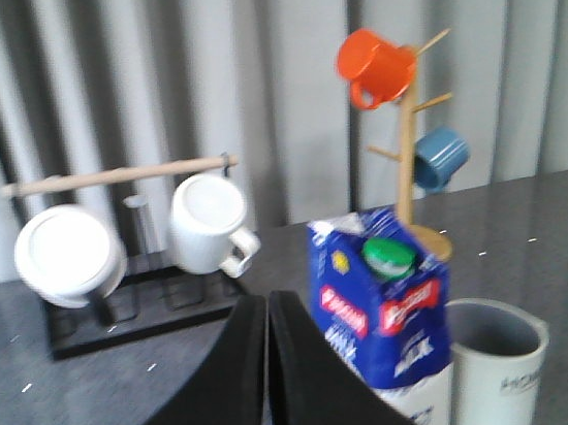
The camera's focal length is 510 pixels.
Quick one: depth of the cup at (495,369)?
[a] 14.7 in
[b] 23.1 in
a

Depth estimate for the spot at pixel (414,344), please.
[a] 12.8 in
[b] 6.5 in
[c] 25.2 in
a

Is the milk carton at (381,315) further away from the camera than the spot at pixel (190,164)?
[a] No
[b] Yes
a

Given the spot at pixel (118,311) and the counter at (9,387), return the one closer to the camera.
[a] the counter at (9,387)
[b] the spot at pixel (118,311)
a

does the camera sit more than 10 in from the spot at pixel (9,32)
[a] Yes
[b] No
a

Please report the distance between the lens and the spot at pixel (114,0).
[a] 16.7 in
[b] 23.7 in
b

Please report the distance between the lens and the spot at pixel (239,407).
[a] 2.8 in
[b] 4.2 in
a

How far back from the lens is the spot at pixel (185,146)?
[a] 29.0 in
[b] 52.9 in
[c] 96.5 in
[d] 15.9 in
a

